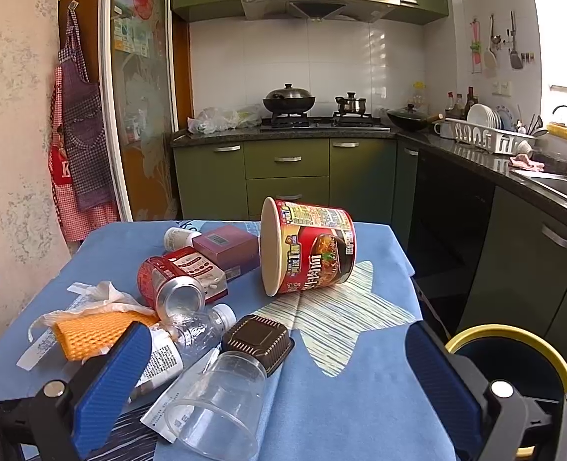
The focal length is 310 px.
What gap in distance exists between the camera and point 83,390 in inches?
2.48

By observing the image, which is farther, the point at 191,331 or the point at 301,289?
the point at 301,289

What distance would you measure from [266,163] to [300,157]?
0.19 meters

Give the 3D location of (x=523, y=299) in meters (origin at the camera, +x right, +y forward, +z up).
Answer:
(0.702, 0.673, -0.195)

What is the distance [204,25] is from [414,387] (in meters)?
2.29

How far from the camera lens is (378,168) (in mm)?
1663

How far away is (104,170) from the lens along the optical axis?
1.05 m

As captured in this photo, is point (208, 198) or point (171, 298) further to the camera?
point (208, 198)

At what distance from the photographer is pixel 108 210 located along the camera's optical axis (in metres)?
1.13

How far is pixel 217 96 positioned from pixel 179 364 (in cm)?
203.5

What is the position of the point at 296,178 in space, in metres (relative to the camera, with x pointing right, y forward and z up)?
(0.071, 1.687, 0.289)

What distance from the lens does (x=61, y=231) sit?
3.413 feet

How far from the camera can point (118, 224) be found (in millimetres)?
634

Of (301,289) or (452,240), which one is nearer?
(301,289)

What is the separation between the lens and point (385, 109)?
1.97 m

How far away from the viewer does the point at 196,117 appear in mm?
2018

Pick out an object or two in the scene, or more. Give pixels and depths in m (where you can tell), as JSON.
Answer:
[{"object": "yellow-rimmed bin", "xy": [514, 350], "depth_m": 0.355}, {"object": "clear plastic cup", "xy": [217, 405]}, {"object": "brown tray", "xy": [256, 340], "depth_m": 0.305}, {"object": "noodle cup", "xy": [306, 251], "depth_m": 0.364}]

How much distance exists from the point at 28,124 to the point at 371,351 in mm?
1286
